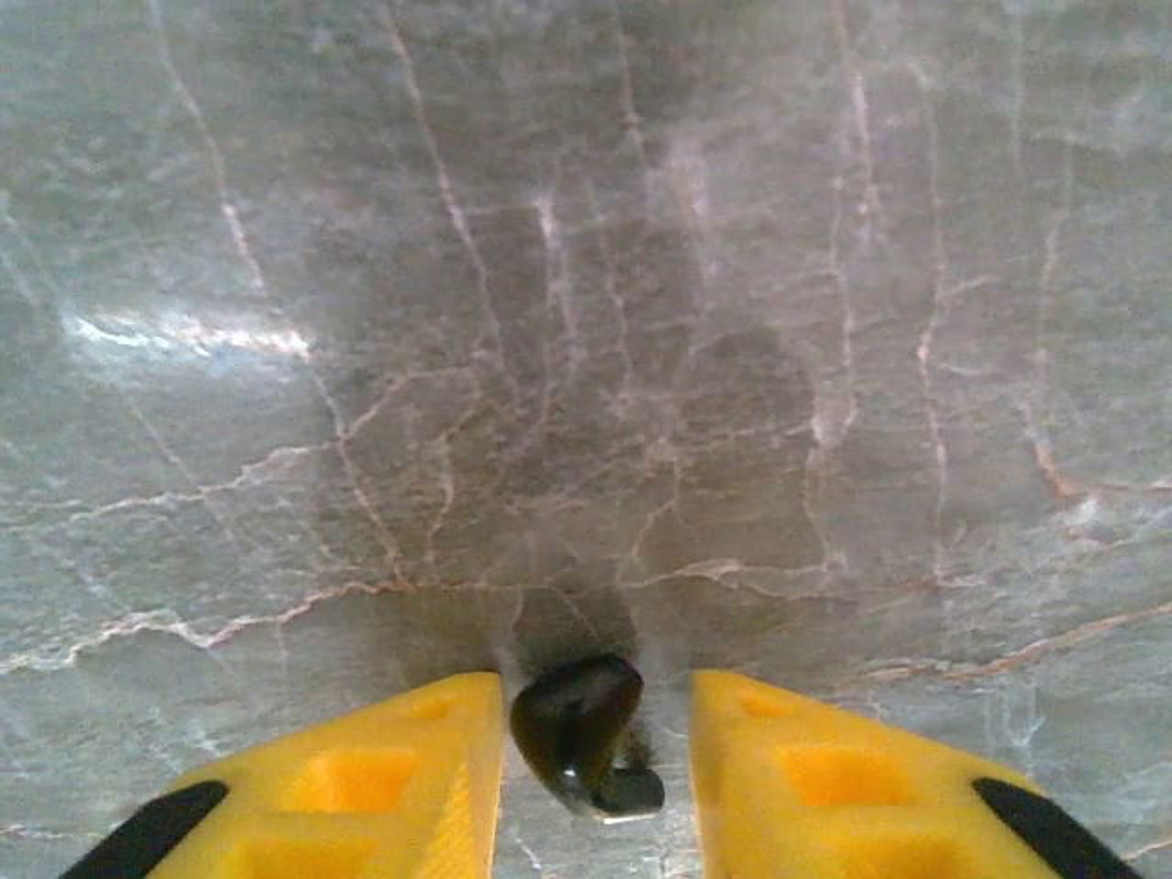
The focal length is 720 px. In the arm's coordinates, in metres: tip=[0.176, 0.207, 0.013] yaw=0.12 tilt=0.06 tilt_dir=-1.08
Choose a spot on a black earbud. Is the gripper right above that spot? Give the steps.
Black earbud: pixel (572, 715)
Spot straight below the gripper: (596, 702)
Gap right in the image ≈ -0.003 m
Gap up in the image ≈ 0.006 m
Image right, in the arm's axes = (cos(yaw), sin(yaw)) = (cos(0.12), sin(0.12)) = (0.993, 0.120)
Image up, in the arm's axes = (-sin(yaw), cos(yaw)) = (-0.120, 0.993)
Move = gap right · image right + gap up · image up = -0.003 · (0.993, 0.120) + 0.006 · (-0.120, 0.993) = (-0.004, 0.006) m
New position = tip + move = (0.176, 0.207) + (-0.004, 0.006) = (0.172, 0.213) m
Distance to move = √((-0.004)² + 0.006²) = 0.007 m
Lined up (within 0.02 m)? 0.007 < 0.02, so yes
